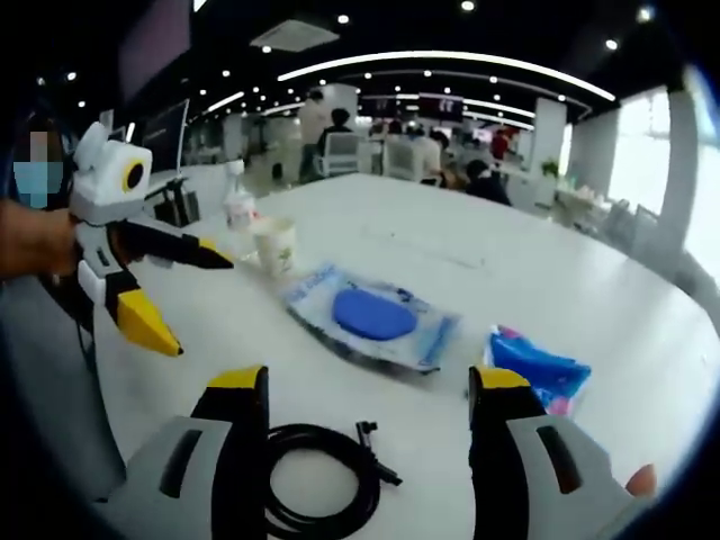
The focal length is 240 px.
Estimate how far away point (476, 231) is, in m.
0.559
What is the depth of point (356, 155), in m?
2.685
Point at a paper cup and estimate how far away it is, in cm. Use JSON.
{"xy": [276, 241], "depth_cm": 31.7}
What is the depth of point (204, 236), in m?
0.485
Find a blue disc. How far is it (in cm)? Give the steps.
Position in the image: (363, 314)
Opposite edges: (334, 302), (410, 332)
Span in pixels = sqrt((410 - 334)^2 + (332 - 302)^2) = 82 px
Physical span ≈ 10.0 cm
Depth = focal length * physical span / span in pixels = 240 * 10.0 / 82 = 29.3 cm
